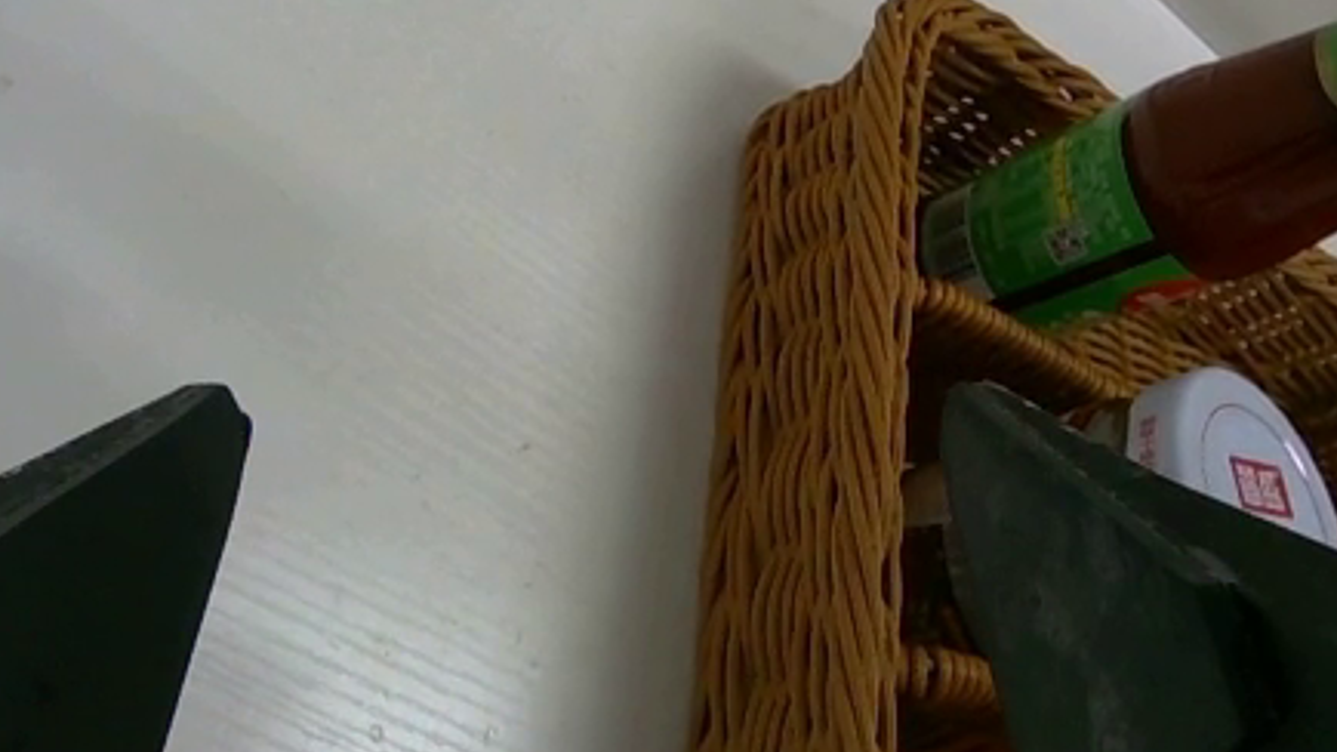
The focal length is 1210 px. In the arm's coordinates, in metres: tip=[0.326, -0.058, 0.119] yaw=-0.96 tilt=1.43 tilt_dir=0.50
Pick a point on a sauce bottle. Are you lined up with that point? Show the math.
Sauce bottle: at (1264, 140)
Going straight down, the gripper lands at: (271, 595)
Offset right in the picture ≈ 0.165 m
Offset up in the picture ≈ 0.097 m
Picture right, in the arm's axes = (cos(yaw), sin(yaw)) = (cos(-0.96), sin(-0.96)) = (0.574, -0.819)
Picture up, in the arm's axes = (-sin(yaw), cos(yaw)) = (0.819, 0.574)
Move = offset right · picture right + offset up · picture up = 0.165 · (0.574, -0.819) + 0.097 · (0.819, 0.574) = (0.174, -0.079) m
New position = tip + move = (0.326, -0.058) + (0.174, -0.079) = (0.500, -0.137) m
Length of the move = √(0.174² + (-0.079)²) = 0.191 m
Lined up (within 0.02 m)? 0.191 ≥ 0.02, so no
